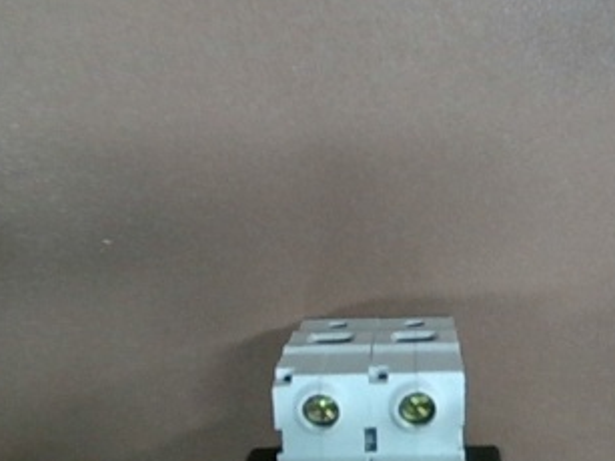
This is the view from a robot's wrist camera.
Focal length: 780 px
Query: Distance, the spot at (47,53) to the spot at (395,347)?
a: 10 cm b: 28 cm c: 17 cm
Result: a: 10 cm
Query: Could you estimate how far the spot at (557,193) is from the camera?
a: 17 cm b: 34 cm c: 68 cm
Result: a: 17 cm
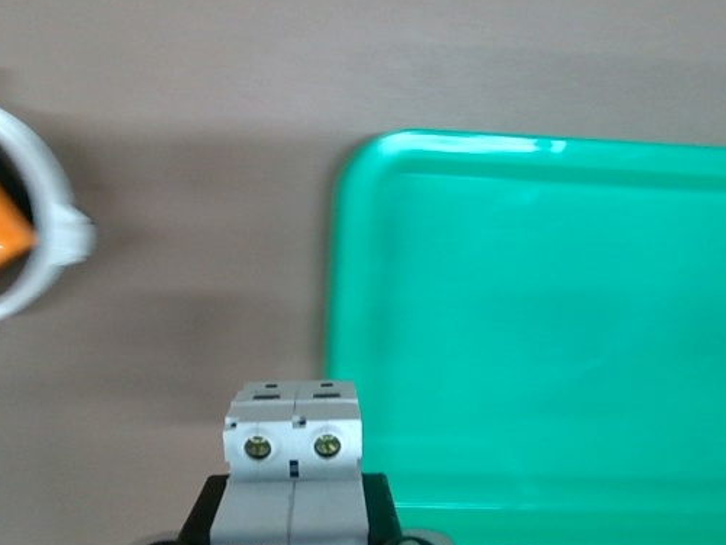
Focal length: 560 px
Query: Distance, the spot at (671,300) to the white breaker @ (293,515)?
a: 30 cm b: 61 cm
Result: a: 30 cm
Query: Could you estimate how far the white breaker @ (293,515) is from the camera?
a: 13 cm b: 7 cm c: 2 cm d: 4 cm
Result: a: 13 cm
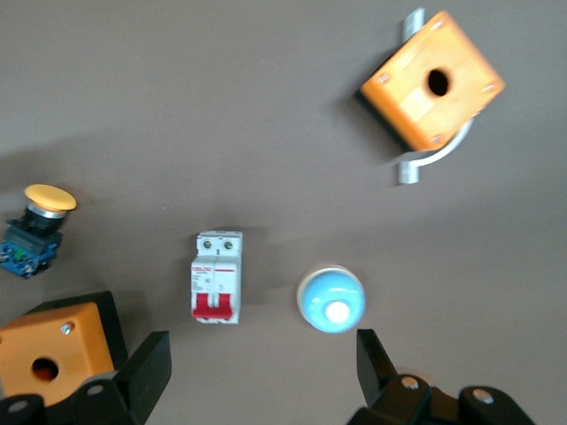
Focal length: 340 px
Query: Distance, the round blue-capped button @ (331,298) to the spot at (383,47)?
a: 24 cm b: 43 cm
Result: a: 24 cm
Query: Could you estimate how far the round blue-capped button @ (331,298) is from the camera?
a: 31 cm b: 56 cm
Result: a: 31 cm
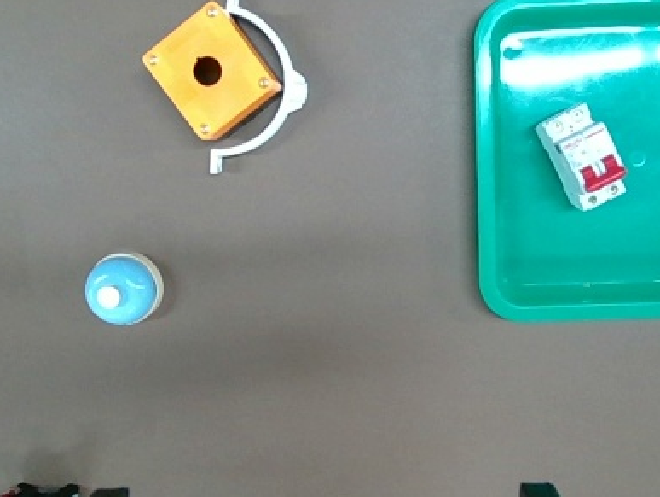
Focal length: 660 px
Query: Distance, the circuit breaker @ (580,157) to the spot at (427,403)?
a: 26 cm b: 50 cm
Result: a: 26 cm
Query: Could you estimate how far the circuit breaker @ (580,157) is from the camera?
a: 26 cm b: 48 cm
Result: b: 48 cm
